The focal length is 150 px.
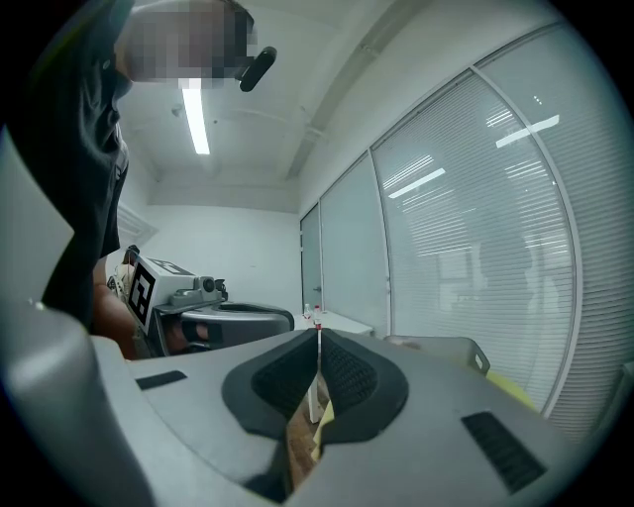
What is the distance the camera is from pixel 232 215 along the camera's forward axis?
2.556 meters

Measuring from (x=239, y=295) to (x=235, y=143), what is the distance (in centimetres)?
268.9

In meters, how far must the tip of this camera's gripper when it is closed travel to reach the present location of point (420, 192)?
1.086

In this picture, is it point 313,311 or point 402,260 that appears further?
point 313,311

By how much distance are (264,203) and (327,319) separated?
8.142ft

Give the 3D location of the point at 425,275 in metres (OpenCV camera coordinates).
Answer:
(0.660, 0.129, 0.807)

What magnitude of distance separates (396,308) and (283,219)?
2600 millimetres

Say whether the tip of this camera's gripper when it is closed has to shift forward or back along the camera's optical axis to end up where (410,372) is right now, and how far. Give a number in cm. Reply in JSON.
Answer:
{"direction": "back", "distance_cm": 5.4}

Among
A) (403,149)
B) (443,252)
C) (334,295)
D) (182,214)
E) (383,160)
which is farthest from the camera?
(182,214)

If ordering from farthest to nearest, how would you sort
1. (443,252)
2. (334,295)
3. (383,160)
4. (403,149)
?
(334,295), (383,160), (403,149), (443,252)

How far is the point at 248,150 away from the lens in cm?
229.2

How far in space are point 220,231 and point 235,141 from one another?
162.2 centimetres

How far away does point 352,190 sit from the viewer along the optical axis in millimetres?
1498

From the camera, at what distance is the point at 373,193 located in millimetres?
1213

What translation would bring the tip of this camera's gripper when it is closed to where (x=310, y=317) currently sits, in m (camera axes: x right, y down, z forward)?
(-0.056, 0.459, 1.069)

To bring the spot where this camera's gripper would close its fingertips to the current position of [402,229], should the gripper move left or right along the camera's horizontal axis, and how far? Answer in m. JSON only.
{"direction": "right", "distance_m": 0.601}

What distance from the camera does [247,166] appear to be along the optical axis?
8.911ft

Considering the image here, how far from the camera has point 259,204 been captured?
9.196ft

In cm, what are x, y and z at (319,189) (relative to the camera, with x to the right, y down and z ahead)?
(1.9, -100.9, 221.0)

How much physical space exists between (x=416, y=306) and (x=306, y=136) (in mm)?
2781

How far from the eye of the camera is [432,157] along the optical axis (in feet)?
2.349

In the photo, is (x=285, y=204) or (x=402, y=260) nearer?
(x=402, y=260)

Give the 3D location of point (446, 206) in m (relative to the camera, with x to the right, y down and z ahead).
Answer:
(0.727, -0.276, 0.680)

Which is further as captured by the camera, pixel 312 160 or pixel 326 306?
pixel 312 160

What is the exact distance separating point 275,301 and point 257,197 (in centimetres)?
207.9

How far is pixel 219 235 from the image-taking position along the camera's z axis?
2413 mm

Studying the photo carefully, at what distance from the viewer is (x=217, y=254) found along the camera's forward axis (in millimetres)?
2357
